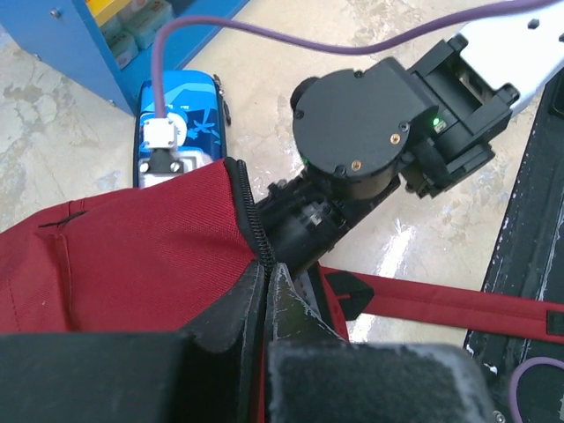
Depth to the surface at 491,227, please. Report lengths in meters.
Around 0.433 meters.
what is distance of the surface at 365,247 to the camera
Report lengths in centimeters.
Its depth is about 41.0 centimeters.
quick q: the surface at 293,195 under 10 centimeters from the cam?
no
